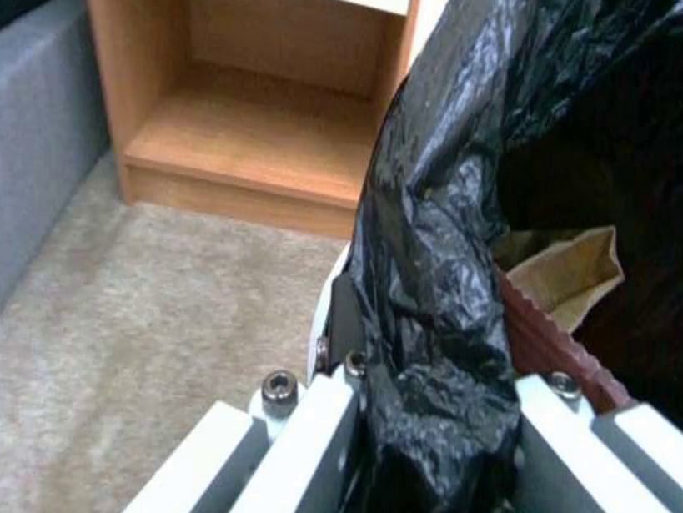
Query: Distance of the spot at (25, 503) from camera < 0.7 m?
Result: yes
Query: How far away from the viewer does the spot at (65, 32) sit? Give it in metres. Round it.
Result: 0.56 m
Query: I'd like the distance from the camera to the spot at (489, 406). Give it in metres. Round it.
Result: 0.08 m
